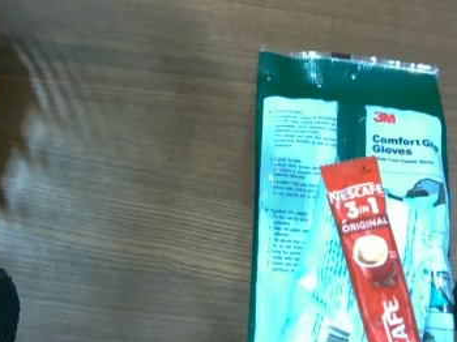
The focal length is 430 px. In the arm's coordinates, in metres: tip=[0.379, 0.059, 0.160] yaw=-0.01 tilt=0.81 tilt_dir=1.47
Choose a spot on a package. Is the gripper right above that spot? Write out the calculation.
Package: at (349, 107)
Spot straight below the gripper: (209, 294)
Error right in the picture ≈ 0.092 m
Error up in the picture ≈ 0.122 m
Picture right, in the arm's axes = (cos(yaw), sin(yaw)) = (cos(-0.01), sin(-0.01)) = (1.000, -0.010)
Picture up, in the arm's axes = (-sin(yaw), cos(yaw)) = (0.010, 1.000)
Move = error right × picture right + error up × picture up = 0.092 × (1.000, -0.010) + 0.122 × (0.010, 1.000) = (0.093, 0.121) m
Goal = tip + move = (0.379, 0.059) + (0.093, 0.121) = (0.472, 0.180) m
Length of the move = √(0.093² + 0.121²) = 0.153 m
Lined up (within 0.02 m)? 0.153 ≥ 0.02, so no
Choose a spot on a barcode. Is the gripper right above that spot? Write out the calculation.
Barcode: at (337, 336)
Spot straight below the gripper: (209, 294)
Error right in the picture ≈ 0.066 m
Error up in the picture ≈ -0.020 m
Picture right, in the arm's axes = (cos(yaw), sin(yaw)) = (cos(-0.01), sin(-0.01)) = (1.000, -0.010)
Picture up, in the arm's axes = (-sin(yaw), cos(yaw)) = (0.010, 1.000)
Move = error right × picture right + error up × picture up = 0.066 × (1.000, -0.010) + (-0.020) × (0.010, 1.000) = (0.066, -0.021) m
Goal = tip + move = (0.379, 0.059) + (0.066, -0.021) = (0.445, 0.038) m
Length of the move = √(0.066² + (-0.021)²) = 0.069 m
Lined up (within 0.02 m)? 0.069 ≥ 0.02, so no
